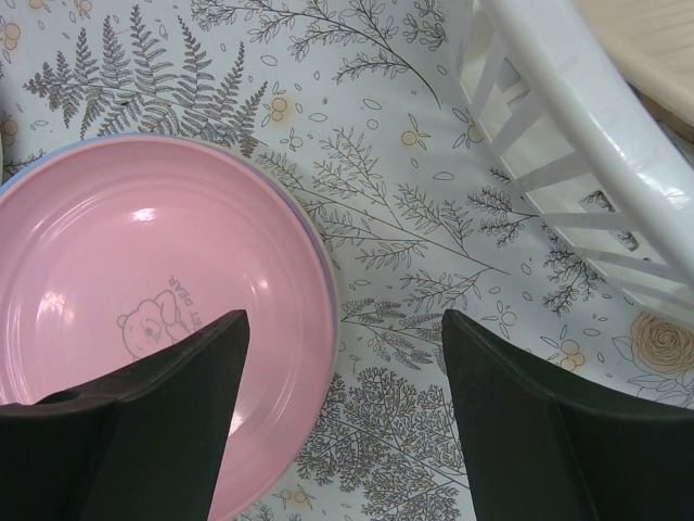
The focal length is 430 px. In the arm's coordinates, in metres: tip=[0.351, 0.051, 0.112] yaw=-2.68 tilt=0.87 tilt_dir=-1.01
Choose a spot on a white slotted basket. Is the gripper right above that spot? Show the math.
White slotted basket: pixel (567, 127)
Going straight down, the gripper lands at: (364, 297)
Gap right in the picture: about 0.052 m
Gap up in the picture: about 0.047 m
Picture right, in the arm's axes = (cos(yaw), sin(yaw)) = (cos(-2.68), sin(-2.68)) = (-0.895, -0.445)
Picture up, in the arm's axes = (-sin(yaw), cos(yaw)) = (0.445, -0.895)
Move = gap right * picture right + gap up * picture up = 0.052 * (-0.895, -0.445) + 0.047 * (0.445, -0.895) = (-0.026, -0.065) m
Goal = tip + move = (0.351, 0.051) + (-0.026, -0.065) = (0.325, -0.014) m
Length of the move = sqrt((-0.026)^2 + (-0.065)^2) = 0.070 m
Lined up (within 0.02 m)? 0.070 >= 0.02, so no
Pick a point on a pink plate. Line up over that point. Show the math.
Pink plate: pixel (136, 238)
Going straight down, the gripper lands at: (364, 297)
Gap right in the picture: about -0.123 m
Gap up in the picture: about 0.032 m
Picture right, in the arm's axes = (cos(yaw), sin(yaw)) = (cos(-2.68), sin(-2.68)) = (-0.895, -0.445)
Picture up, in the arm's axes = (-sin(yaw), cos(yaw)) = (0.445, -0.895)
Move = gap right * picture right + gap up * picture up = -0.123 * (-0.895, -0.445) + 0.032 * (0.445, -0.895) = (0.124, 0.026) m
Goal = tip + move = (0.351, 0.051) + (0.124, 0.026) = (0.475, 0.077) m
Length of the move = sqrt(0.124^2 + 0.026^2) = 0.127 m
Lined up to begin with (within 0.02 m)? 0.127 >= 0.02, so no
